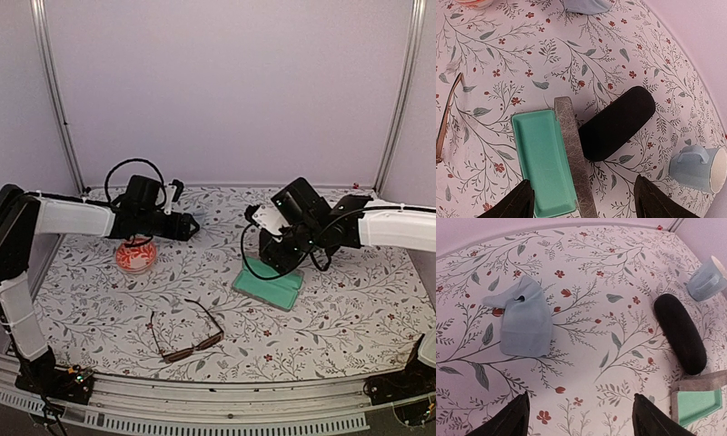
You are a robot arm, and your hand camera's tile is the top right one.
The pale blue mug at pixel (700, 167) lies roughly 22.2 centimeters from the fingertips.
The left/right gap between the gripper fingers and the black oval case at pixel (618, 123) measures 5.1 centimeters to the right.
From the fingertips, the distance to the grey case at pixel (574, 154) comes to 5.6 centimeters.
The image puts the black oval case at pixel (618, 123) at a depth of 22.2 centimeters.
